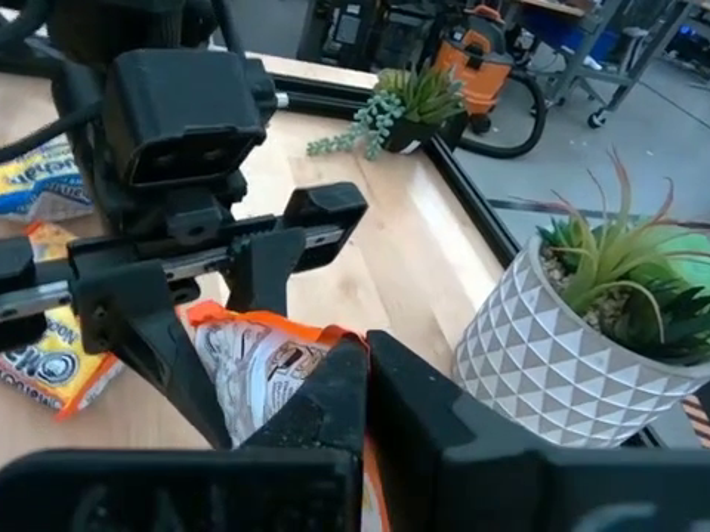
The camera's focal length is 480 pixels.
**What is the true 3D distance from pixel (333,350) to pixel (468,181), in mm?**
538

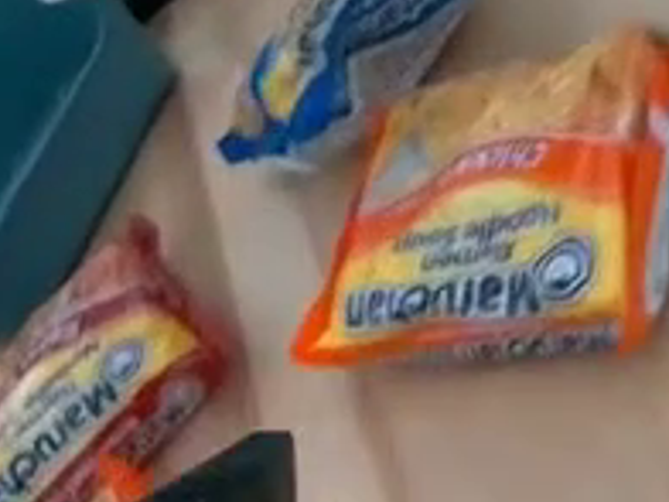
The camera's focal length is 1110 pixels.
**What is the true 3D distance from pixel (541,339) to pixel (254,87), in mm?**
169

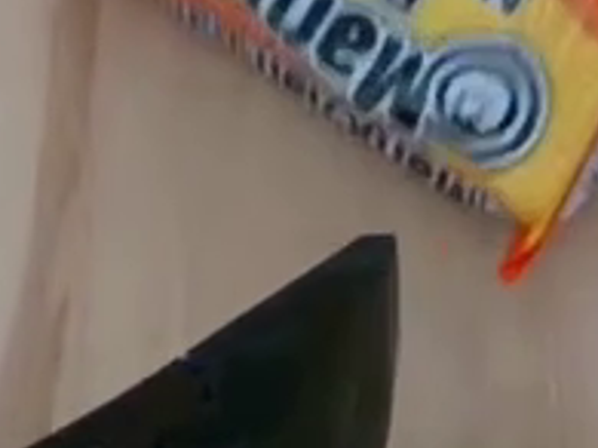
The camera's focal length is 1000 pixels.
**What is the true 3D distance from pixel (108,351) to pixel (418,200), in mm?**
63

